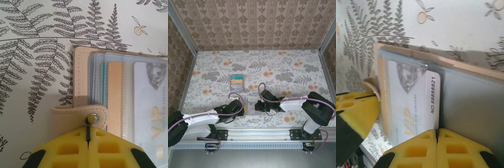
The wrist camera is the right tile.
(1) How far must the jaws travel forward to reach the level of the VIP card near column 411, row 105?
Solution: 16 millimeters
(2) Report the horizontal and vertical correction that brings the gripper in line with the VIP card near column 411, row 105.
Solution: Left by 19 millimeters, up by 14 millimeters
